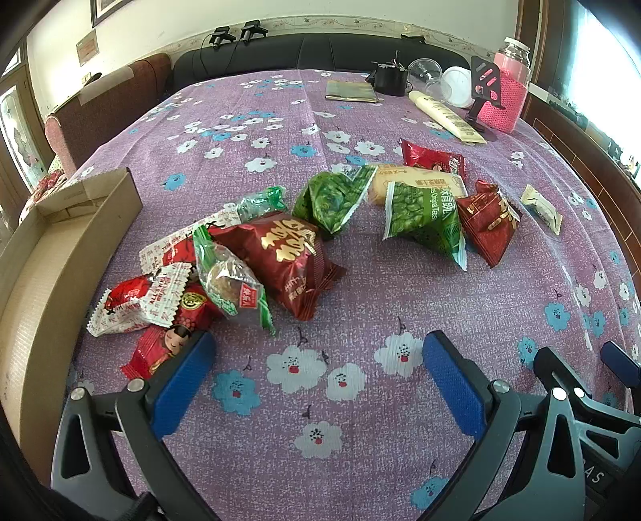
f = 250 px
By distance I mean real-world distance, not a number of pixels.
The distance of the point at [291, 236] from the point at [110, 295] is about 11 centimeters.
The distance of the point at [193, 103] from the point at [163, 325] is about 44 centimeters.
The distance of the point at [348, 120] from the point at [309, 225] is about 20 centimeters.
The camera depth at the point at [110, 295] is 10 centimeters.
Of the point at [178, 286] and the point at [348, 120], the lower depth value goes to the point at [178, 286].
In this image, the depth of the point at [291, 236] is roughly 11 centimeters.
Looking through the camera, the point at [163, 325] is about 9 centimeters away.
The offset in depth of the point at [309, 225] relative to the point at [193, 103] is -23 centimeters.
